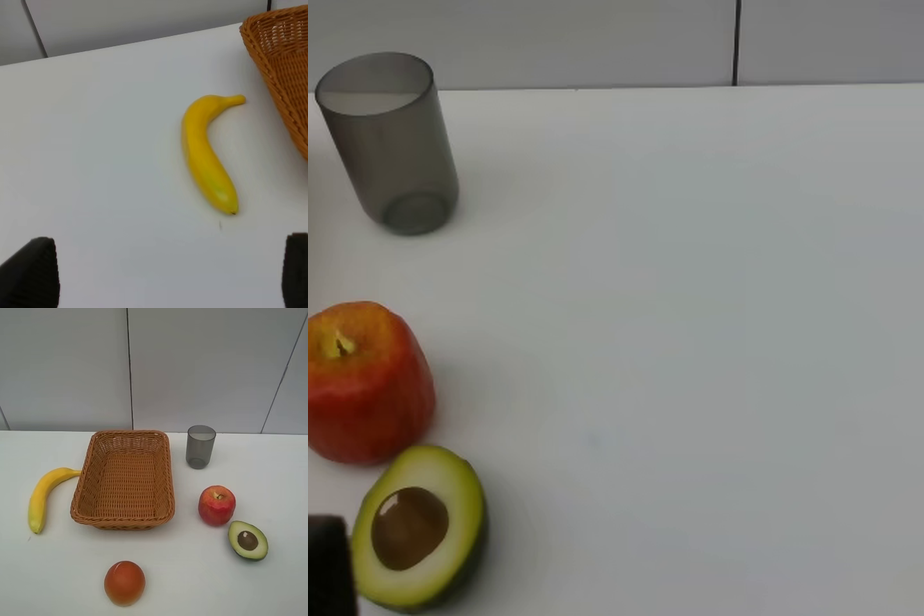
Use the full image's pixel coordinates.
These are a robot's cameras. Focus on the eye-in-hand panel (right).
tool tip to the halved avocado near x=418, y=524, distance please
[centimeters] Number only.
27.6

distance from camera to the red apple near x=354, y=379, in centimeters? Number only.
40.1

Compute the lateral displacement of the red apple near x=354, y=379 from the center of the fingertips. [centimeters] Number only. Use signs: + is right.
-14.6

